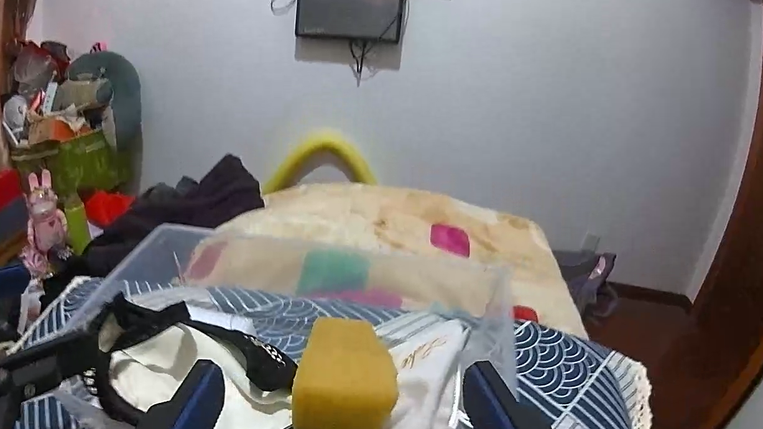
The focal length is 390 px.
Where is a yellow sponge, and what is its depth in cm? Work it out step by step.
Pixel: (346, 373)
Opposite edges: (296, 373), (397, 385)
Size in the image = √((397 − 296)² + (385 − 373)²) = 102 px
Actual size ≈ 4.0 cm
Depth = focal length × actual size / size in the image = 390 × 4.0 / 102 = 15.3 cm
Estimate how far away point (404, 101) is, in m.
1.38
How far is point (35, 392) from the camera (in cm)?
9.7
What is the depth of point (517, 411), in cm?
8.4
